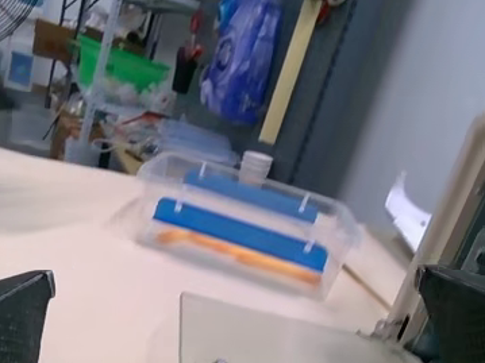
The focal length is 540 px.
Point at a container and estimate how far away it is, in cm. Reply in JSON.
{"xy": [274, 234], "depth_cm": 45.1}
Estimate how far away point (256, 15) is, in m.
1.25
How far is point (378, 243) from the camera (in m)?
0.71
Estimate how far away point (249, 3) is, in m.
1.28
